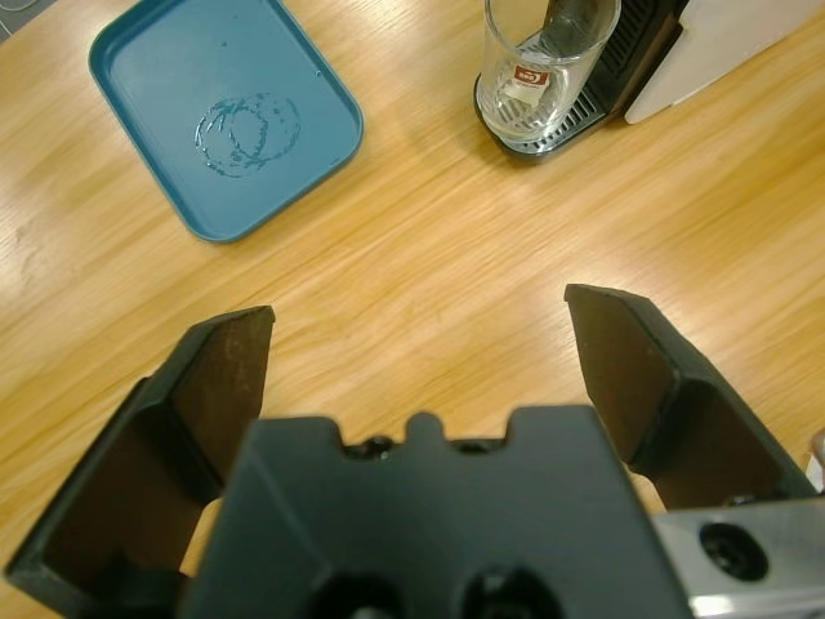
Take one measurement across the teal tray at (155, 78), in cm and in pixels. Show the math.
Real size ~ 17.1 cm
Edge pixels: (141, 154), (308, 37)
Size in pixels = sqrt((308 - 141)**2 + (154 - 37)**2) = 204 px
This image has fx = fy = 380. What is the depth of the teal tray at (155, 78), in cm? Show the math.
Depth = focal length * real size / size in pixels = 380 * 17.1 / 204 = 31.9 cm
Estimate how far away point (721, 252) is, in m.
0.29
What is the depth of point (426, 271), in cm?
30.6
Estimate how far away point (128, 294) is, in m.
0.32
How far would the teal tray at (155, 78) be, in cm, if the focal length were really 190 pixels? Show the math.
Depth = focal length * real size / size in pixels = 190 * 17.1 / 204 = 15.9 cm
